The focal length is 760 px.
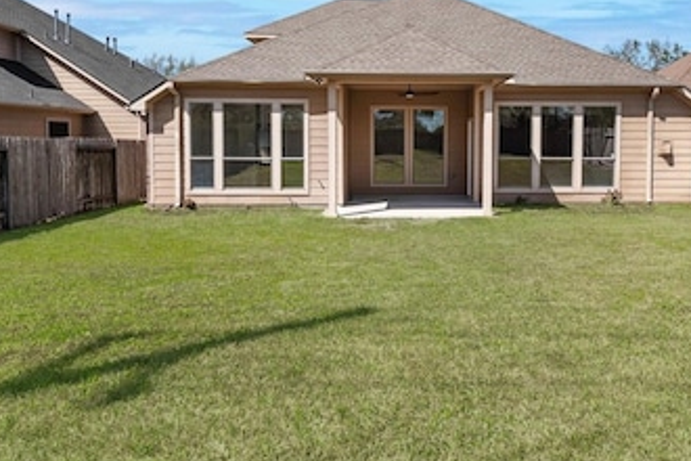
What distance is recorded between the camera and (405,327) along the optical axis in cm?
619

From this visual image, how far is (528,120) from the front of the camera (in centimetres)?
1689

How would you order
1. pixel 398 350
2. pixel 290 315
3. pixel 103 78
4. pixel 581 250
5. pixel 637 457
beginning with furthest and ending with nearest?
pixel 103 78 > pixel 581 250 > pixel 290 315 > pixel 398 350 > pixel 637 457

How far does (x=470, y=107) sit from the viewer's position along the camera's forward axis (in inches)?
721

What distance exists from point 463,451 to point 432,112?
15.1 m

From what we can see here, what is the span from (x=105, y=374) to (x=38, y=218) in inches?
419

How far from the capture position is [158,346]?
230 inches

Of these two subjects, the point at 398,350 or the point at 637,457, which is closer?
the point at 637,457

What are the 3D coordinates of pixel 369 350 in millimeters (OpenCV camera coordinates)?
(186, 850, 5569)

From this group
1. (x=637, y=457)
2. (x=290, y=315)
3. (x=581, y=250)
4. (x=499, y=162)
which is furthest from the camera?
(x=499, y=162)

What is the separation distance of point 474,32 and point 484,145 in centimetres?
521

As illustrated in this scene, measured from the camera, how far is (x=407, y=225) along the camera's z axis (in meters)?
13.4

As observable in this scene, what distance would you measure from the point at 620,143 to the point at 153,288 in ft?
40.2

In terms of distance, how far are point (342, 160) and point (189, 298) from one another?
8775 millimetres

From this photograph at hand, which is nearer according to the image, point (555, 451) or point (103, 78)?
point (555, 451)

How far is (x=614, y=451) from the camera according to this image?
3778 mm

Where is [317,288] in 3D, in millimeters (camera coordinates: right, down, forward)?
(-270, 573, 7946)

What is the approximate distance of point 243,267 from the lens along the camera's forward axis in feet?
30.6

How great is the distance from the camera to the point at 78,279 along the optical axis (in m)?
8.69

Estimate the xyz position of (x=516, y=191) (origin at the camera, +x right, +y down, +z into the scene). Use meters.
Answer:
(3.90, -0.88, 17.05)

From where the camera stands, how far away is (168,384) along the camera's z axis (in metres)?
4.98

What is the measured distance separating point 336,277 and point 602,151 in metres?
10.6

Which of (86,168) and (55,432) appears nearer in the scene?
(55,432)
